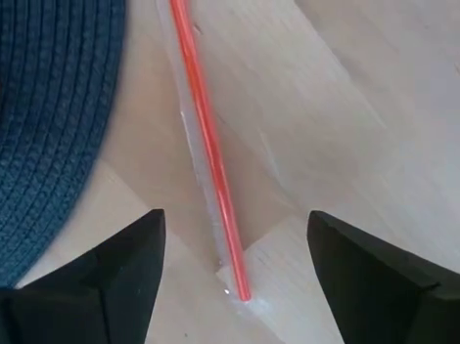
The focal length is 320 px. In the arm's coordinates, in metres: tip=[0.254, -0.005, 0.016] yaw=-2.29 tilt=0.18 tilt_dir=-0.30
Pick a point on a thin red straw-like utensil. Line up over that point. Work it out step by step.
Thin red straw-like utensil: at (210, 146)
Where the gripper would land: (240, 199)
Offset right in the picture: about -0.013 m
Offset up in the picture: about 0.024 m
Picture right, in the arm's axes = (cos(yaw), sin(yaw)) = (cos(-2.29), sin(-2.29)) = (-0.659, -0.752)
Picture up, in the arm's axes = (-sin(yaw), cos(yaw)) = (0.752, -0.659)
Move = offset right * picture right + offset up * picture up = -0.013 * (-0.659, -0.752) + 0.024 * (0.752, -0.659) = (0.027, -0.006) m
Goal = tip + move = (0.254, -0.005) + (0.027, -0.006) = (0.281, -0.011) m
Distance to move = sqrt(0.027^2 + (-0.006)^2) = 0.028 m
Already lined up (within 0.02 m)? 0.028 >= 0.02, so no
